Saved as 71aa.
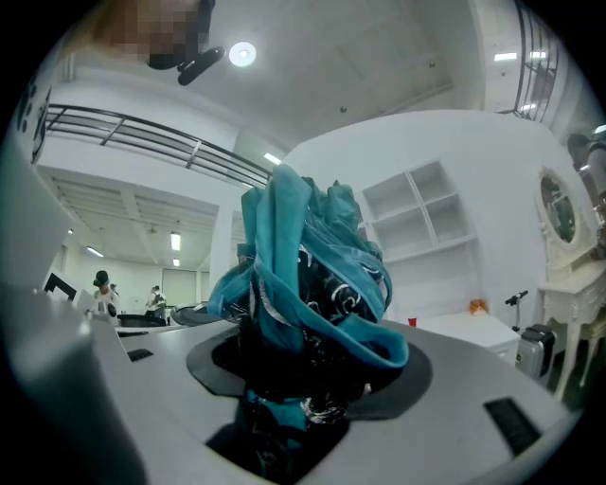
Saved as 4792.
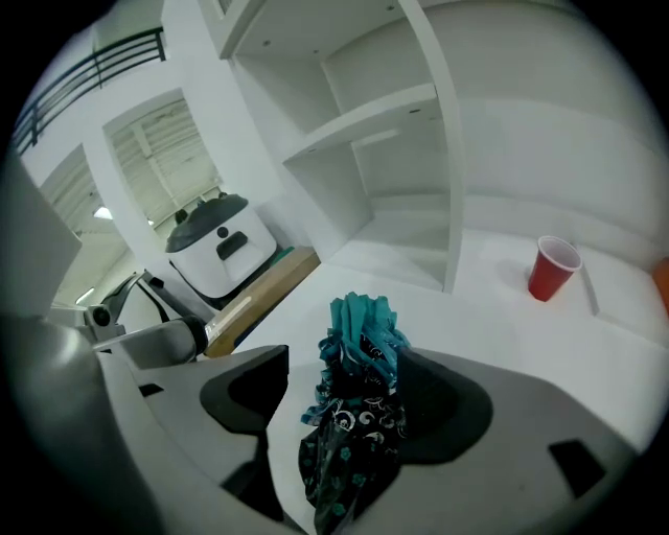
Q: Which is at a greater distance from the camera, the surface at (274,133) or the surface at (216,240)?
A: That's the surface at (216,240).
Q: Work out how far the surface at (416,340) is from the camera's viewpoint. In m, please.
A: The camera is 0.184 m from the surface at (416,340).
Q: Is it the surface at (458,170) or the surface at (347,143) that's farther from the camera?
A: Farther: the surface at (347,143)
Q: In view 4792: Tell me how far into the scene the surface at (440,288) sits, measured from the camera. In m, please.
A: Roughly 0.227 m.
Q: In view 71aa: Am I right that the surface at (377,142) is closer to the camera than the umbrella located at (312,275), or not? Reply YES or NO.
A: NO
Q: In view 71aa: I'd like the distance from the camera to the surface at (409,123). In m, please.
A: Around 1.193 m.
